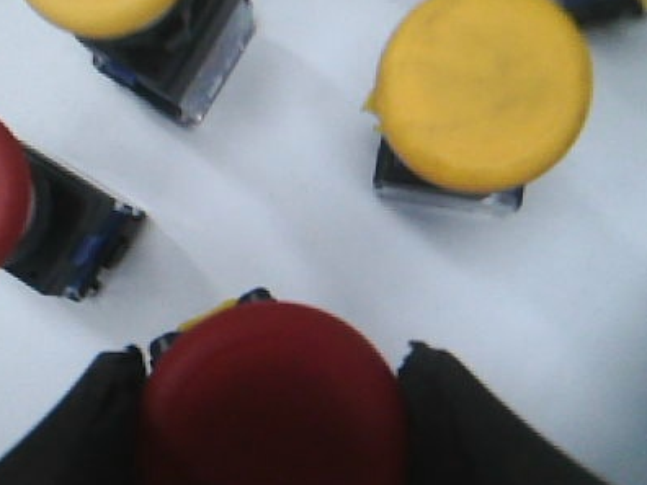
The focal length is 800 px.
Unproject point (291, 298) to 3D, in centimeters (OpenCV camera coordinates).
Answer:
(-0.9, 1.5, 22.0)

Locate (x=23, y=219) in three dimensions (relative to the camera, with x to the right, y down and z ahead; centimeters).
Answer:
(-5.9, -0.4, 15.4)

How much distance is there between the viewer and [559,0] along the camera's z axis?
198 millimetres

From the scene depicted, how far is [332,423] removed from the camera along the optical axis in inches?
4.19

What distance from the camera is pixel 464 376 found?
0.356 feet

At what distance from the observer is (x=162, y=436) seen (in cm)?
10.6

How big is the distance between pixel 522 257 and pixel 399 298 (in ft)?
0.111

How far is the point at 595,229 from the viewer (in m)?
0.217

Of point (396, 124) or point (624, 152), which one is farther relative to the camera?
point (624, 152)

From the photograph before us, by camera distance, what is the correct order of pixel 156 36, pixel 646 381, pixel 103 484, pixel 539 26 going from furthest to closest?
pixel 646 381 → pixel 156 36 → pixel 539 26 → pixel 103 484

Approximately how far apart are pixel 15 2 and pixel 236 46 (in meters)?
0.071

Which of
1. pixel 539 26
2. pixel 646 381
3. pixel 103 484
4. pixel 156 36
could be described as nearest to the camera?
pixel 103 484

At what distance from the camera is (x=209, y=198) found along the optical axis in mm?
223

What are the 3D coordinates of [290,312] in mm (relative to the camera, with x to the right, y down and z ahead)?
(-5, 10, 111)

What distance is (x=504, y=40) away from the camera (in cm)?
14.6

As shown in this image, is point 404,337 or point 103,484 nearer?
point 103,484

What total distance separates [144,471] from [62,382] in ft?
0.415

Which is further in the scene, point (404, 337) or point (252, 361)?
point (404, 337)

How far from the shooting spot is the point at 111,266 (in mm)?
220

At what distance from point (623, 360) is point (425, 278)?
5.4cm

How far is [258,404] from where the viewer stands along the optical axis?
0.106 metres

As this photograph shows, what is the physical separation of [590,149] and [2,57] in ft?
0.551
